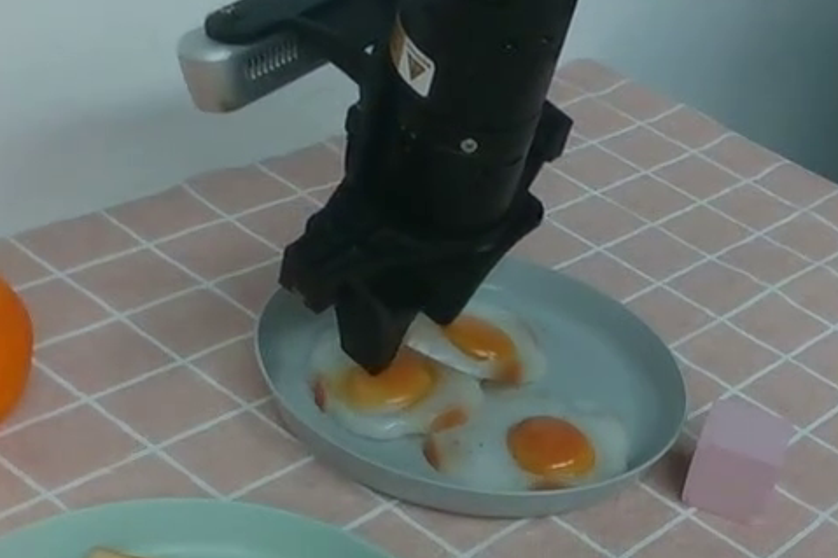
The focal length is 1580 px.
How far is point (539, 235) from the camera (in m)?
0.852
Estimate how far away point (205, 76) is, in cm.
55.4
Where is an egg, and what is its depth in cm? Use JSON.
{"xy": [532, 441], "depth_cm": 67.5}
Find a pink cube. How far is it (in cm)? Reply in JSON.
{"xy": [742, 432], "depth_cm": 70.0}
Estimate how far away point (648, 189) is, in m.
0.934
